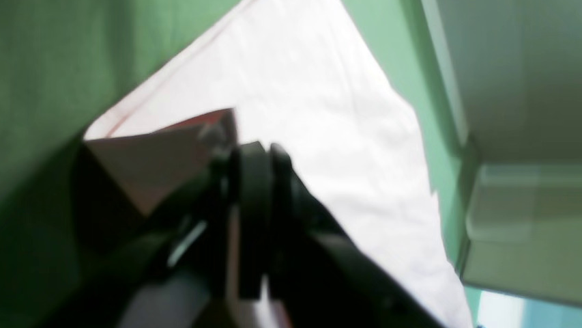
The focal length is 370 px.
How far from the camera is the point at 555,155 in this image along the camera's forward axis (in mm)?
820

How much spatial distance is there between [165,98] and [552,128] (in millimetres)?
788

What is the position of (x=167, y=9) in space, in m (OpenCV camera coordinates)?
(-0.086, -0.106, 0.255)

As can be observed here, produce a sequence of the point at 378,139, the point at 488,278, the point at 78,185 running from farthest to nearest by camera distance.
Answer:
the point at 488,278 → the point at 378,139 → the point at 78,185

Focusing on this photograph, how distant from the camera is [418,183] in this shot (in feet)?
1.863

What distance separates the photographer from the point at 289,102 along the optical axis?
1.139 feet

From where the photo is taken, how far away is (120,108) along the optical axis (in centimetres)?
22.0

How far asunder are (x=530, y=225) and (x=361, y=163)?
572 mm

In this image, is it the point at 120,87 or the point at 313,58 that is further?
the point at 313,58

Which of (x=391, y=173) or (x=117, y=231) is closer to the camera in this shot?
(x=117, y=231)

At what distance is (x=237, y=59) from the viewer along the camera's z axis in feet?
0.988

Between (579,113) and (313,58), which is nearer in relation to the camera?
(313,58)

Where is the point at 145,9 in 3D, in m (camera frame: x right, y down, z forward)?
(-0.096, -0.102, 0.241)

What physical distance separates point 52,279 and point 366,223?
340mm

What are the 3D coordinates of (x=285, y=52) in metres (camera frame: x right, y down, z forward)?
(-0.007, -0.101, 0.350)

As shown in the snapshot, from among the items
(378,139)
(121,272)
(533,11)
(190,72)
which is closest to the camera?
(121,272)

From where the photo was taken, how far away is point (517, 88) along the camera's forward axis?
0.749 m

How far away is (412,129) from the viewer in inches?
21.97

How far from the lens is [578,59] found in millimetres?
673

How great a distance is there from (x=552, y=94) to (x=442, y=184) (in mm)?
271

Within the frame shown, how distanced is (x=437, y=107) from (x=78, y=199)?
60.6 cm

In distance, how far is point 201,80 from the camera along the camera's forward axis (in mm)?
271

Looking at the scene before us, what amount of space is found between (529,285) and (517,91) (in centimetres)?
36.8
